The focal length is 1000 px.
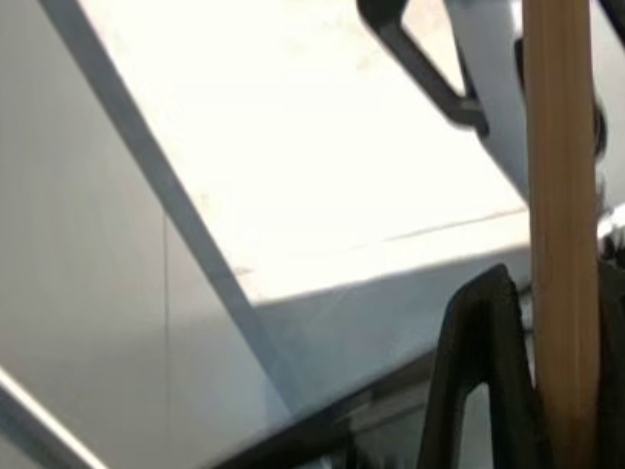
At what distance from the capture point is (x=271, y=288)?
1.200m

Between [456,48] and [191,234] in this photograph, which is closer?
[456,48]

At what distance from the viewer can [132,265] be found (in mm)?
870

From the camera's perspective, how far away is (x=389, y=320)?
4.087ft

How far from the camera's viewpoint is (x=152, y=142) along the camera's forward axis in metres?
1.026

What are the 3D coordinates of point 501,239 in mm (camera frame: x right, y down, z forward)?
(214, 4, 1137)

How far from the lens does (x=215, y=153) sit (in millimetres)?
1052

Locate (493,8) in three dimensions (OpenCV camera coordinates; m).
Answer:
(0.112, -0.140, 0.628)

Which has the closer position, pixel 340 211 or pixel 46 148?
pixel 46 148

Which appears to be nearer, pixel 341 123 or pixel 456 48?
pixel 456 48

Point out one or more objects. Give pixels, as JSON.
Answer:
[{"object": "light wooden chopstick", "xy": [558, 97]}]

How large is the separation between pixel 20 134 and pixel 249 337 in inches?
21.15

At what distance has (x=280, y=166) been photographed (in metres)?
1.069

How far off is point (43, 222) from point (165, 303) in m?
0.227

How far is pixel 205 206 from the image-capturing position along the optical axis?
110.2 cm

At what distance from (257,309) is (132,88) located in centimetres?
34.1

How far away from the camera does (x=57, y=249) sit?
725 millimetres

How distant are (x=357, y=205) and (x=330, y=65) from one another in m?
0.181
